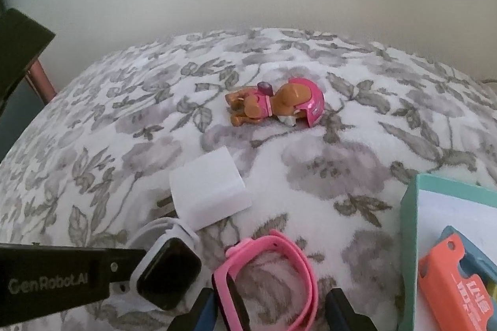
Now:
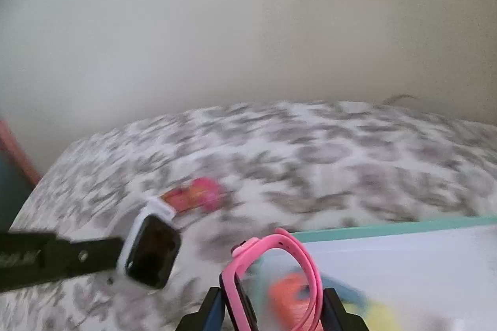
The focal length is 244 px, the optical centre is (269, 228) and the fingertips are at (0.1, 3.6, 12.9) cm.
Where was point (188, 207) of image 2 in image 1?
[269, 115]
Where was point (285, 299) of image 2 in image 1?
[450, 271]
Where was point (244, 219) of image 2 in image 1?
[357, 146]
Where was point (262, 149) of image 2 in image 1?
[366, 77]
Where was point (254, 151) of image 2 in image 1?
[356, 77]
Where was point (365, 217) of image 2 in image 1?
[494, 187]
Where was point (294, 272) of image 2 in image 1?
[455, 233]
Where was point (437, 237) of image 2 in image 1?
out of view
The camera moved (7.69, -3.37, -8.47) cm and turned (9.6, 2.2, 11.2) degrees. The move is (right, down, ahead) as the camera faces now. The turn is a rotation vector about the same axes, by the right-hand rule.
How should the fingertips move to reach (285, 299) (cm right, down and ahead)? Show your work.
Same point in image 1: (450, 271)
Lens distortion: too large to triangulate
Depth ≈ 18.0 cm
Right of the camera ≈ 1.2 cm
Down from the camera ≈ 5.4 cm
From the fingertips = (right, down, depth) - fingertips = (1.2, 5.4, 18.0) - (0.1, 3.6, 12.9) = (1.1, 1.8, 5.1) cm
Between the fingers? no
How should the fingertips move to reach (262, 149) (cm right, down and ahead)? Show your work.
Same point in image 1: (366, 77)
Lens distortion: too large to triangulate
Depth ≈ 33.0 cm
Right of the camera ≈ -0.9 cm
Down from the camera ≈ -11.2 cm
From the fingertips = (right, down, depth) - fingertips = (-0.9, -11.2, 33.0) - (0.1, 3.6, 12.9) = (-1.0, -14.8, 20.1) cm
Between the fingers? no
